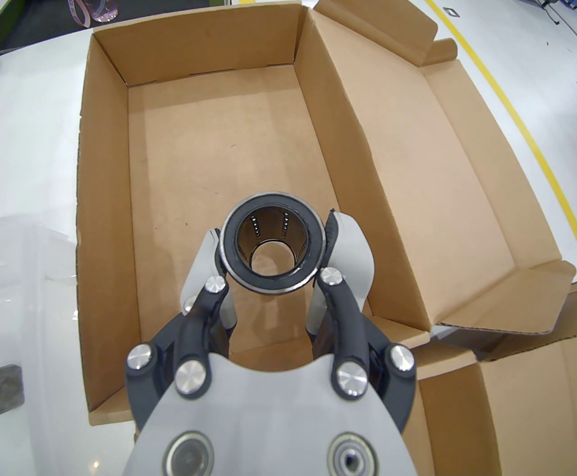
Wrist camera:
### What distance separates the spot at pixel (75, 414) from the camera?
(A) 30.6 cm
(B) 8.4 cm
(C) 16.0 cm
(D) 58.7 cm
C

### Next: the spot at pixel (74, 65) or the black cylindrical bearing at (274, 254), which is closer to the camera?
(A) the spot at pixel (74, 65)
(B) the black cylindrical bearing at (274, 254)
B

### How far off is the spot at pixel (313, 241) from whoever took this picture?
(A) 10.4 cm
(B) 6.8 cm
A

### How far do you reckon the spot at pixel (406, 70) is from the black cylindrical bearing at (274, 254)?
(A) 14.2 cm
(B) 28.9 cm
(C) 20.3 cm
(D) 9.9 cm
B

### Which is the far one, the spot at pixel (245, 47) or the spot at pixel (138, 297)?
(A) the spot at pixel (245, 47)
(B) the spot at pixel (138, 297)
A

